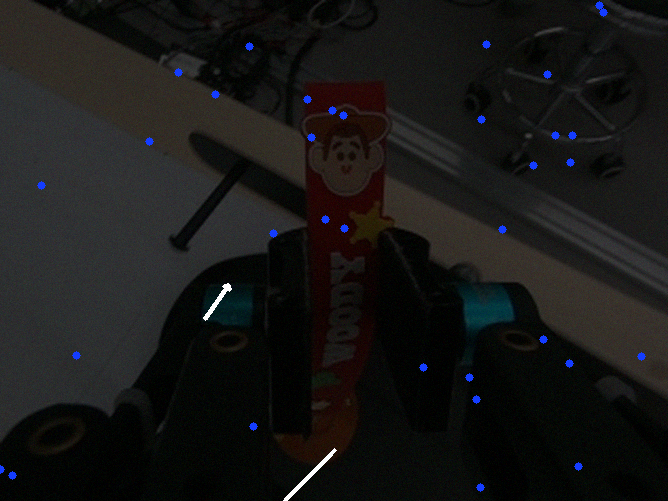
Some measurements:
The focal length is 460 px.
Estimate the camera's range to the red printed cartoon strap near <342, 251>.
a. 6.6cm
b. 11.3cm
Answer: b. 11.3cm
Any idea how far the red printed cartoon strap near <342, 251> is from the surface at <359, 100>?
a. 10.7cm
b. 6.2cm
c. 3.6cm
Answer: c. 3.6cm
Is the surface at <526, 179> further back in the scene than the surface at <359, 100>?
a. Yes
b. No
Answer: a. Yes
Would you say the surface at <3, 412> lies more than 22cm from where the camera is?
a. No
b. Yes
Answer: b. Yes
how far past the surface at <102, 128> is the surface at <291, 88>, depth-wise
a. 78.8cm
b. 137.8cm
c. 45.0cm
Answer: a. 78.8cm
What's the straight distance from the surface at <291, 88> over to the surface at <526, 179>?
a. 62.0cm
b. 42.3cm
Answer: a. 62.0cm
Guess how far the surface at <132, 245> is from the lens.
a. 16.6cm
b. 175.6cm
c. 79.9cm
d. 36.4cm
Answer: d. 36.4cm
